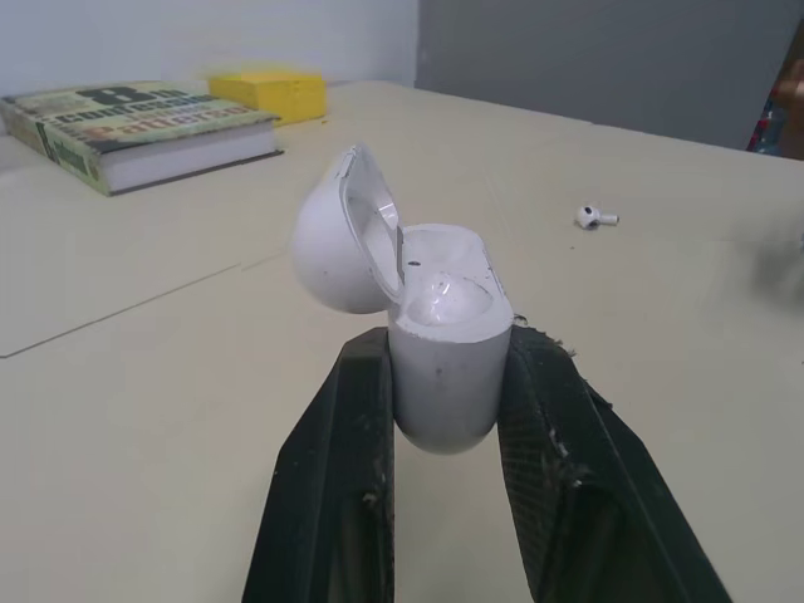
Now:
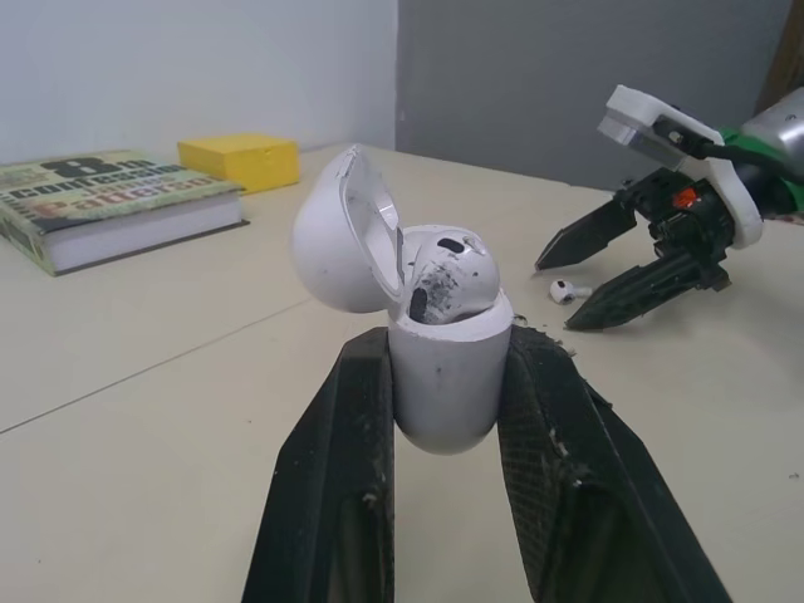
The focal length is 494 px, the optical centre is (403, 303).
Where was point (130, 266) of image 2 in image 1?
[176, 189]
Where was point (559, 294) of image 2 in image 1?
[586, 220]
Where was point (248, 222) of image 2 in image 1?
[282, 152]
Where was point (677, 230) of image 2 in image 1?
moved
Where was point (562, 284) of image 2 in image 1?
[588, 210]
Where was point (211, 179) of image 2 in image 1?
[246, 108]
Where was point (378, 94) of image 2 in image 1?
[401, 29]
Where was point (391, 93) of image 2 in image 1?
[413, 28]
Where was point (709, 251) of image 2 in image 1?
moved
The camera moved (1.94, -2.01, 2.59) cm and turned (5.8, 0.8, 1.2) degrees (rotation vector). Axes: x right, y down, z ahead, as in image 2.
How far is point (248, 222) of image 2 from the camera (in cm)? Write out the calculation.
In image 1: (282, 152)
Lens distortion: small
Without the rotation = (282, 152) rotated by (-5.8, -0.8, -1.2) degrees = (275, 207)
Disparity in x = 275 - 248 = 27 px
Pixels from centre = 275 - 403 = -128 px
Depth = (focal length * move right - pixels from centre * move ahead) / disparity = (494 * 1.94 - (-128) * 2.59) / 27 = (958.36 - (-331.52)) / 27 = 1289.88 / 27 = 47.8 cm
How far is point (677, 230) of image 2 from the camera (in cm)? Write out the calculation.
In image 1: it moved, so can't triangulate
Depth ~ 27.1 cm
